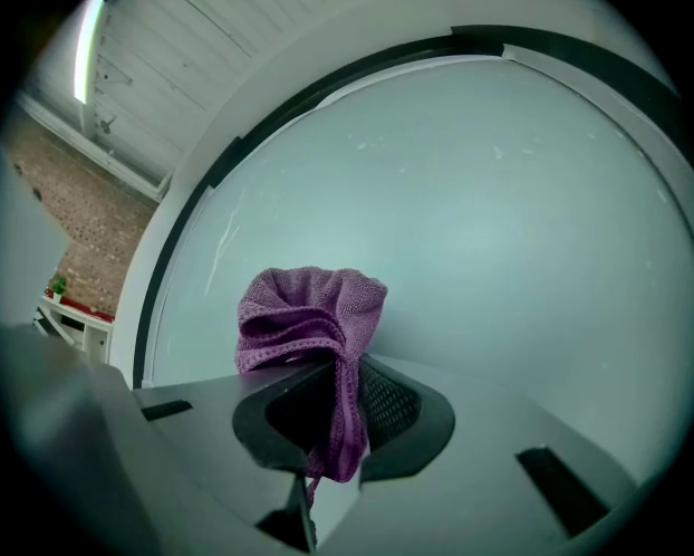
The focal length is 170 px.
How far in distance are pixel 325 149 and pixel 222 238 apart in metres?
0.309

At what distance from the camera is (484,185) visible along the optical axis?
108 mm

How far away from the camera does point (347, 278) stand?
0.354 feet

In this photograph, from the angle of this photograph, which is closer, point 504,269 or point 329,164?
point 504,269

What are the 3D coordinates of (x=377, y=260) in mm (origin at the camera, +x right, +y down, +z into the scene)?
(25, -14, 134)

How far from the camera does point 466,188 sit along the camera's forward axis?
4.53 inches

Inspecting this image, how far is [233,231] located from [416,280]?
1.229 ft

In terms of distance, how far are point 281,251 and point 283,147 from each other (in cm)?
39.7

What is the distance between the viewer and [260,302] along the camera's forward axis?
10.2 cm

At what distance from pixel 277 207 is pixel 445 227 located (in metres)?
0.247

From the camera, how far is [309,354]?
3.71 inches

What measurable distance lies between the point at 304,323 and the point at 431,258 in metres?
0.097

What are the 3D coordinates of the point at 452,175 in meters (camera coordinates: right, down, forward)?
(0.097, -0.094, 0.125)

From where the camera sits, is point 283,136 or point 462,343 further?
point 283,136

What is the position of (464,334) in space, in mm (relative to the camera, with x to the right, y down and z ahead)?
(72, 35, 88)

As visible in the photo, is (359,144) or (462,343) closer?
(462,343)

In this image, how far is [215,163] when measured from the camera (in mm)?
872

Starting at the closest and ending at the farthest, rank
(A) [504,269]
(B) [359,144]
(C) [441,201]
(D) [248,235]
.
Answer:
(A) [504,269], (C) [441,201], (B) [359,144], (D) [248,235]

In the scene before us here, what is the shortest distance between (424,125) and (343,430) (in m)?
0.325

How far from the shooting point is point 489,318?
3.29 inches

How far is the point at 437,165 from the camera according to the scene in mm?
136

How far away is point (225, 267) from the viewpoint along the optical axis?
10.90 inches

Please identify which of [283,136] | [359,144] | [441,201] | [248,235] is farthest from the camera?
[283,136]
